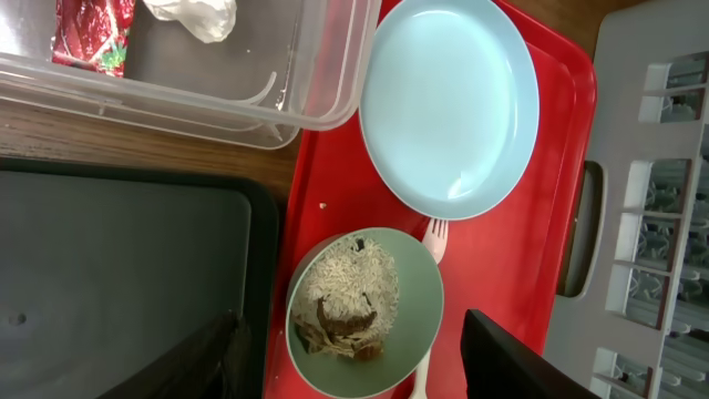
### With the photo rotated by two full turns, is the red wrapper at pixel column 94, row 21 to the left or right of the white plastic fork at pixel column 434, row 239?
left

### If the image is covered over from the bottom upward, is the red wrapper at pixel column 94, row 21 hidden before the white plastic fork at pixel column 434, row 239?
no

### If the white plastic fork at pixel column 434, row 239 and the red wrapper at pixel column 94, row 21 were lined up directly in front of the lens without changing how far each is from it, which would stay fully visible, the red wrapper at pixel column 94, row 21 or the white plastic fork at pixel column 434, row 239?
the red wrapper

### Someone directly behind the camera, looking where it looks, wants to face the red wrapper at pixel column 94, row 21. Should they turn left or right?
left

